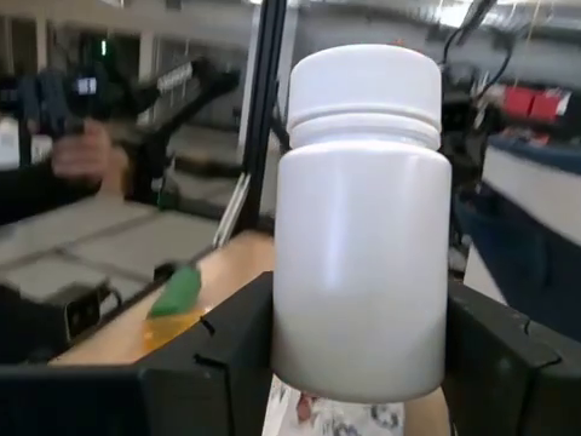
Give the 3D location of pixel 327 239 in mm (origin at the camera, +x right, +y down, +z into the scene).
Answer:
(8, 4, 82)

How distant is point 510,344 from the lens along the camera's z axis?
0.064 m

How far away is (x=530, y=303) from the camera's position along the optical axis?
0.651 feet

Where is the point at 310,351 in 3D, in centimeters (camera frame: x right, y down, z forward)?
(0.4, 2.8, 8.2)

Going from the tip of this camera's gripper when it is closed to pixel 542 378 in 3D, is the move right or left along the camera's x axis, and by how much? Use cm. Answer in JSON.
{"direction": "right", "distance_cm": 2.1}

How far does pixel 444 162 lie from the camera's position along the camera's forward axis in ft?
0.283

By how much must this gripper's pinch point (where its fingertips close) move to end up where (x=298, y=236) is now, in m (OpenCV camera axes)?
(-0.015, -0.015, -0.022)

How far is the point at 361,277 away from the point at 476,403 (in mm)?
33

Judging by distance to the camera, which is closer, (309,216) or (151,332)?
(309,216)

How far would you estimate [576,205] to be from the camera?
162 millimetres

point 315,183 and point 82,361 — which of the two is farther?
point 82,361

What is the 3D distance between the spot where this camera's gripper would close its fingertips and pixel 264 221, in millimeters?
680

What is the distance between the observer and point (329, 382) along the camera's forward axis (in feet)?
0.263

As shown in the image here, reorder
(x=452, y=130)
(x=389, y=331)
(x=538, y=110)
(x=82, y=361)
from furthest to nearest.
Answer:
(x=538, y=110)
(x=452, y=130)
(x=82, y=361)
(x=389, y=331)

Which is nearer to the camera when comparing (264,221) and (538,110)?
(264,221)

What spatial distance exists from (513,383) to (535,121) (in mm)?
2362

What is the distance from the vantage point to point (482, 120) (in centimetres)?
47.0

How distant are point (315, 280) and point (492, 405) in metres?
0.040

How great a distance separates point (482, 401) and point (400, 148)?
0.169 feet

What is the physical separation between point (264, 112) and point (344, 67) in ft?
2.129

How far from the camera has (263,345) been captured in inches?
3.25

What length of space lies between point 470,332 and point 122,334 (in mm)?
408

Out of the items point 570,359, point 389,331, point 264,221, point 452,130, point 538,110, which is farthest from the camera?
point 538,110

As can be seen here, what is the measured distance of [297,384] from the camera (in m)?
0.084

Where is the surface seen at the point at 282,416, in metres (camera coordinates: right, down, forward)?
(-0.005, 0.135, 0.269)

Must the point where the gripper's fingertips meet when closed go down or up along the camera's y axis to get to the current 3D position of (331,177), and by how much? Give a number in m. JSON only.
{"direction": "up", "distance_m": 0.027}

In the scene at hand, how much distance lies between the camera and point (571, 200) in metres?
0.165
